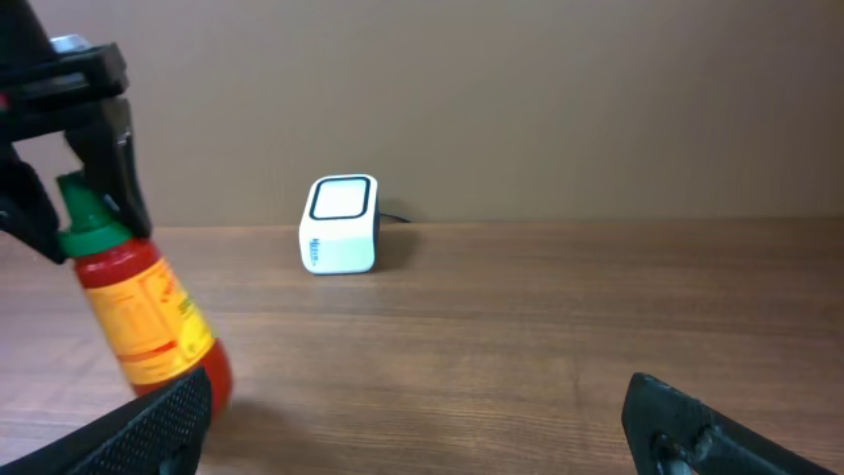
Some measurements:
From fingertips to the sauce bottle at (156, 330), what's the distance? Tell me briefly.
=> About 22.8 centimetres.
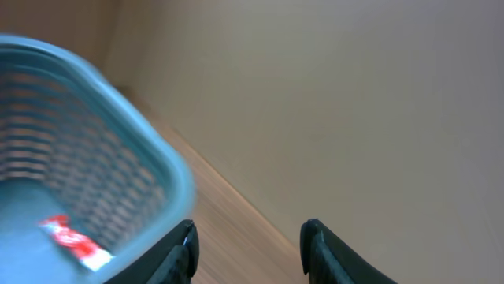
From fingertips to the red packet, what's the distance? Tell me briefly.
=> About 41.2 centimetres.
